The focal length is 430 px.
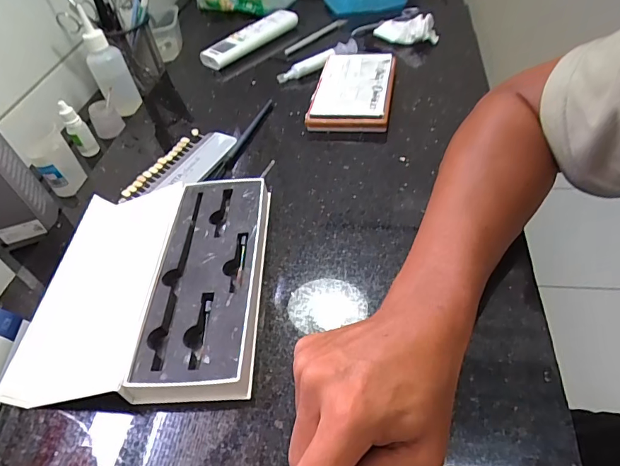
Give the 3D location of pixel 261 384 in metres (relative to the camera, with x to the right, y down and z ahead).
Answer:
(-0.035, 0.110, 0.311)

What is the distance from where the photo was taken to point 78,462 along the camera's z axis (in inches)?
11.38

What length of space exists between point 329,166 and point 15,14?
483mm

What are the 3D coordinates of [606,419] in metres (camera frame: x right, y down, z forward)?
(0.331, 0.208, 0.474)

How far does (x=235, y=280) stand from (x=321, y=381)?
15.5 centimetres

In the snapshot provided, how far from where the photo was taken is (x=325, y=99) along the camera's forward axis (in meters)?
0.522

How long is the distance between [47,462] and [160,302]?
0.421 ft

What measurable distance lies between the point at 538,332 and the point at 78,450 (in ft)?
1.099

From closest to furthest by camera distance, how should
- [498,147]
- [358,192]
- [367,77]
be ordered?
[498,147], [358,192], [367,77]

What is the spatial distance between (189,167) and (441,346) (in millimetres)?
340

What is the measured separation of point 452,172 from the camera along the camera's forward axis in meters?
0.343

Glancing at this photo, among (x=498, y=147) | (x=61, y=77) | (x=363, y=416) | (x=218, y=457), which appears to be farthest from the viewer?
(x=61, y=77)

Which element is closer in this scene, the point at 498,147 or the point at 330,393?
the point at 330,393

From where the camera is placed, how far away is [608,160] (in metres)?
0.309

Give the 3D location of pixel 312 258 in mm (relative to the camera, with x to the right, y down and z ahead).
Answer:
(2, 23, 382)

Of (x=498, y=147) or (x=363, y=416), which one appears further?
(x=498, y=147)

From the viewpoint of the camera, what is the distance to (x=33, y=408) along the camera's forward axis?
0.317m

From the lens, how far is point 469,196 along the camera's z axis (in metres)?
0.319

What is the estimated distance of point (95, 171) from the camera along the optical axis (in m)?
0.584

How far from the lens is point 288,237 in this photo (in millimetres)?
402

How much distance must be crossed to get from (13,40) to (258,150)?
40.7 centimetres

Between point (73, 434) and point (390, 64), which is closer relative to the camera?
point (73, 434)

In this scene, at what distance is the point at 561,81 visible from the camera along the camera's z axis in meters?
0.322
